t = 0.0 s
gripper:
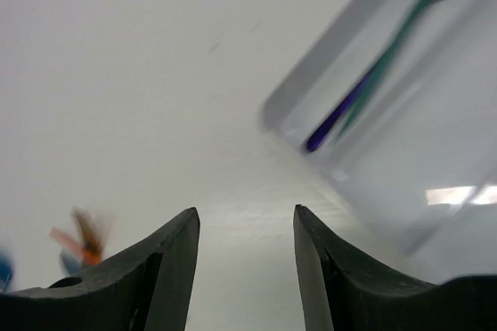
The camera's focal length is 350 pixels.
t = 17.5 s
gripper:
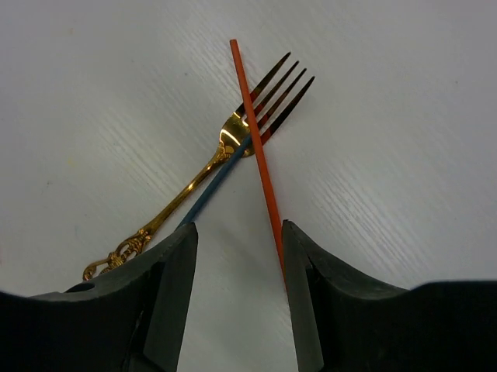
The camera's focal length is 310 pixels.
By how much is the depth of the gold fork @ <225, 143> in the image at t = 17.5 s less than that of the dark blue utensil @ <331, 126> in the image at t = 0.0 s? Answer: 8.3 centimetres
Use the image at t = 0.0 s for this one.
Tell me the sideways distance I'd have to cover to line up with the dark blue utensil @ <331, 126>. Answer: 6.2 centimetres right
